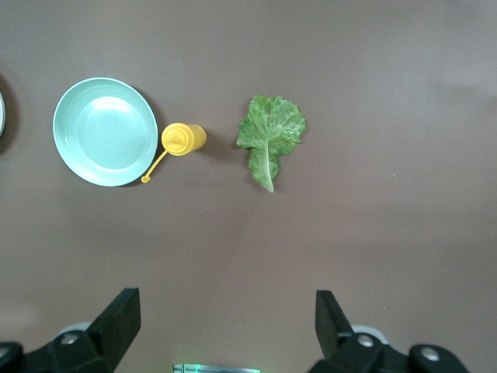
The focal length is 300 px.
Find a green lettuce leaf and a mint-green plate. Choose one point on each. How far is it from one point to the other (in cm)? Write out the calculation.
Green lettuce leaf: at (273, 126), depth ≈ 54.7 cm
Mint-green plate: at (106, 134), depth ≈ 57.6 cm
Gap in the image plane ≈ 32.1 cm
Depth gap = 57.6 - 54.7 = 2.9 cm
Distance = sqrt(gap in the image plane^2 + depth gap^2) = sqrt(32.1^2 + 2.9^2) = 32.2 cm
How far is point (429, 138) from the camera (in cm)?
55.7
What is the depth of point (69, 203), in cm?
61.3
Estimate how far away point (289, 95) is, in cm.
55.4
